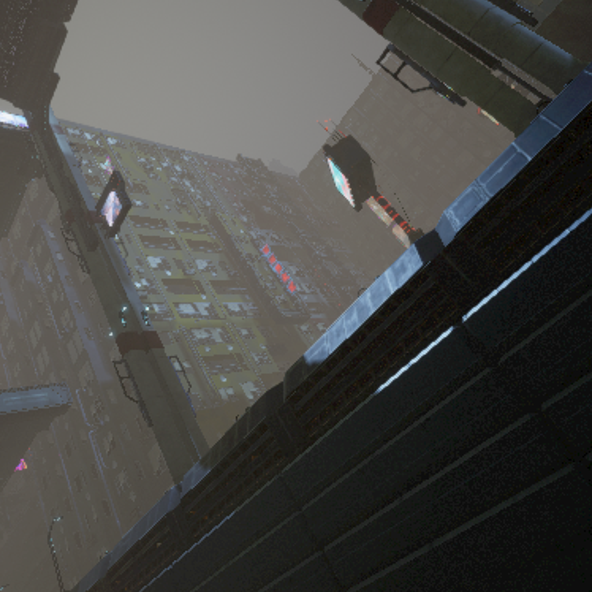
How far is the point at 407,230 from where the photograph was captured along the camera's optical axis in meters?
23.4

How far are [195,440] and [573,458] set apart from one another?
627 inches

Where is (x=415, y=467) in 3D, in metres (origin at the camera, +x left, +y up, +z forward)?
(-2.27, -3.37, 10.89)

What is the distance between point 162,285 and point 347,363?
3624 cm

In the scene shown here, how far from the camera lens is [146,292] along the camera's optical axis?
40974mm

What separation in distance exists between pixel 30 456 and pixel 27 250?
21.4 metres

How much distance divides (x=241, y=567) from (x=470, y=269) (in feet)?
32.1

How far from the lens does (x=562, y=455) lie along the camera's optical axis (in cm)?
930

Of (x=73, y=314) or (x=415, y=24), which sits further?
(x=73, y=314)

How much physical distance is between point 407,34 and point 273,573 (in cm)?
1562

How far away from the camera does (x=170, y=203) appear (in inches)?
2235

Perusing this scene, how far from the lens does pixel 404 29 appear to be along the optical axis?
1566 centimetres

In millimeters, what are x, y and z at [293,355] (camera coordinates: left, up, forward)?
(578, -6030, 53923)

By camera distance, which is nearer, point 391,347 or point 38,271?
point 391,347

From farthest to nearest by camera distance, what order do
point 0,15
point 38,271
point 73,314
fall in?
point 38,271, point 73,314, point 0,15

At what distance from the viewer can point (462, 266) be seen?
35.0 ft

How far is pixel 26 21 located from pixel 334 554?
1209 inches

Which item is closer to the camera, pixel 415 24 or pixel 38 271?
pixel 415 24

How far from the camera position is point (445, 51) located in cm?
1490

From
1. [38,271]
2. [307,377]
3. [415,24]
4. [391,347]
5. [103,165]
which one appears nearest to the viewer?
[391,347]

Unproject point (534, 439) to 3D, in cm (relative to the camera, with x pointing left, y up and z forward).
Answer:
(-391, -237, 955)

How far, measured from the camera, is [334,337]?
1299cm

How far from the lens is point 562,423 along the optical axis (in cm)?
928
